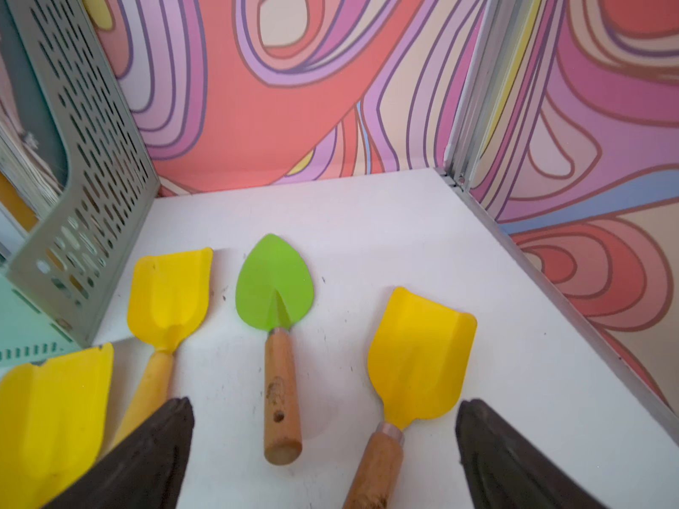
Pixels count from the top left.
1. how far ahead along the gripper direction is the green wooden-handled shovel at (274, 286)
173mm
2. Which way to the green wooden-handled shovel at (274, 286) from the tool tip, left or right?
left
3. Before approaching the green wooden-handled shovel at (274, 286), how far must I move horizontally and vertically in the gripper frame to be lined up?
left by 56mm, down by 62mm
